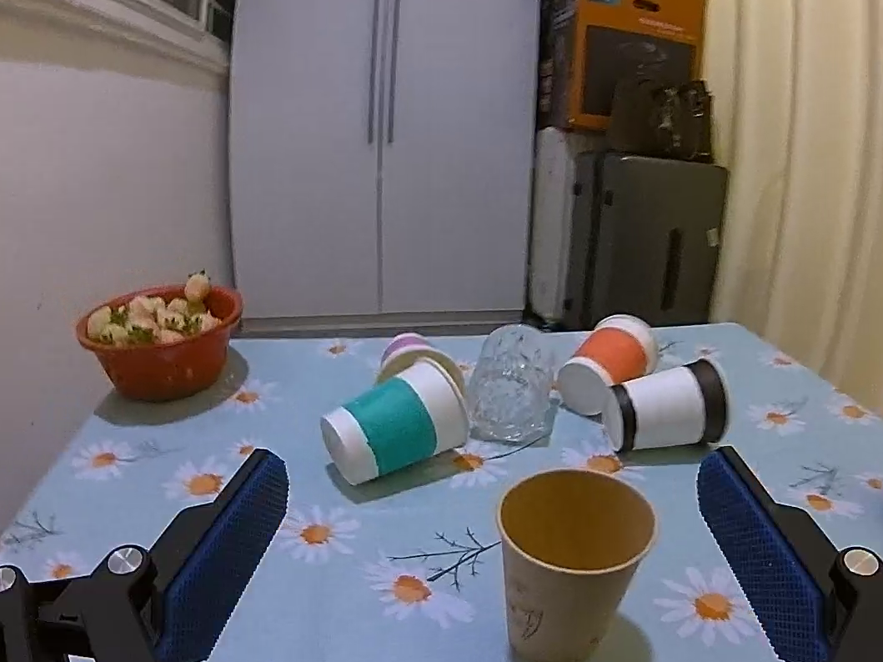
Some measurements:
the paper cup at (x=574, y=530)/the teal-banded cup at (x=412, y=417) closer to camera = the paper cup
